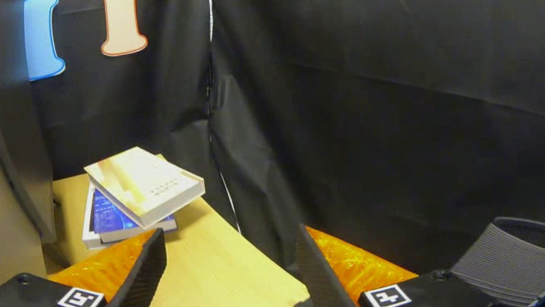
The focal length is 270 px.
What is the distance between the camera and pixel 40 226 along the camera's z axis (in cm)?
27.7

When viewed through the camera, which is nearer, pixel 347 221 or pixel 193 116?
pixel 347 221

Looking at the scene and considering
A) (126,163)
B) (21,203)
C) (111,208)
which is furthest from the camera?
(126,163)

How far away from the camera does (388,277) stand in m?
0.092

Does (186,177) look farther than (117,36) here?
No

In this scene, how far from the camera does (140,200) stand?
1.469ft

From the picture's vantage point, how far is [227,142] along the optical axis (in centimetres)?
91.4

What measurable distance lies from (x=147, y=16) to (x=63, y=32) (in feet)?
1.011

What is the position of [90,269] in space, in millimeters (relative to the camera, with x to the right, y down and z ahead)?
(-77, 63, 85)

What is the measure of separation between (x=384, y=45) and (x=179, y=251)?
2.089 feet

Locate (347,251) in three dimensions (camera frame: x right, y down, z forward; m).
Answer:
(0.038, 0.055, 0.118)

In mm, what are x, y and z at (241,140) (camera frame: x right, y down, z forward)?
(-107, -49, 901)

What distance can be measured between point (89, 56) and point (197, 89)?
0.405 metres

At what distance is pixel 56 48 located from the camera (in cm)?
49.3

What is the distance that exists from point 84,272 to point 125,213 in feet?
1.433

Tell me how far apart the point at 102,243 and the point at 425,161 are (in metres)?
0.714

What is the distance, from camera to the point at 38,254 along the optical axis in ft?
0.795

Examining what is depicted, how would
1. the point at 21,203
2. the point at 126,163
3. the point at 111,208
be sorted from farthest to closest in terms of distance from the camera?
the point at 126,163, the point at 111,208, the point at 21,203

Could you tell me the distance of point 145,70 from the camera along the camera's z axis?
2.580 ft

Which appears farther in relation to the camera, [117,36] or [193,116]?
[193,116]

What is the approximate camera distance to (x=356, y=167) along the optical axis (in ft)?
2.130

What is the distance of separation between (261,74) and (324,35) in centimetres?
24.9

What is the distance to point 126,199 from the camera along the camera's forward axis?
0.443m
